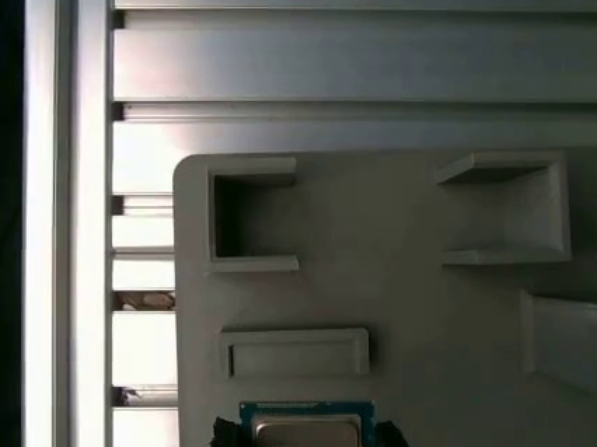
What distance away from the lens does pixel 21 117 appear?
40.72 inches

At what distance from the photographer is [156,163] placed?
0.753 ft

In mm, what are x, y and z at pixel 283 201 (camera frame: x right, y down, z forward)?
(-6, -9, 224)

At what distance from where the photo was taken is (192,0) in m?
0.235

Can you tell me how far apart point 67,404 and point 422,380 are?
146mm

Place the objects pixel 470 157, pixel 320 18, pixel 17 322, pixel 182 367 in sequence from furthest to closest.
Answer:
pixel 17 322
pixel 320 18
pixel 182 367
pixel 470 157

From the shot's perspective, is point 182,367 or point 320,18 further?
point 320,18

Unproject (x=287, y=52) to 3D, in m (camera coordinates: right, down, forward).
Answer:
(-0.005, -0.072, 0.236)

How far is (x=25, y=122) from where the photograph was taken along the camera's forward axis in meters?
0.225

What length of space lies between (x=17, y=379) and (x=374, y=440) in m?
1.054

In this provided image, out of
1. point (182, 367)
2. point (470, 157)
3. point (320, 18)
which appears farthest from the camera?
point (320, 18)

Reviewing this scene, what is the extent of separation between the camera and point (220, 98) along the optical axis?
0.232 metres

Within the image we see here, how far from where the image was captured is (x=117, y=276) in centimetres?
22.7

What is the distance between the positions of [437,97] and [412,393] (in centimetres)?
12.3

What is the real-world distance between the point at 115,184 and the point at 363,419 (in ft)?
0.469

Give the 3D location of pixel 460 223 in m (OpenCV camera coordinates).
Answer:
(0.065, 0.000, 0.229)

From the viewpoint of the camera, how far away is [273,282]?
0.222m

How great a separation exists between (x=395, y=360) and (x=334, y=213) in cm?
6.4

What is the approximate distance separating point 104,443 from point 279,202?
123mm

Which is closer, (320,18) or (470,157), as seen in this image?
(470,157)

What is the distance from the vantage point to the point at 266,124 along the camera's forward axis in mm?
234

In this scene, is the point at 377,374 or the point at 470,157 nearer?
the point at 470,157

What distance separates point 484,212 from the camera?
230mm
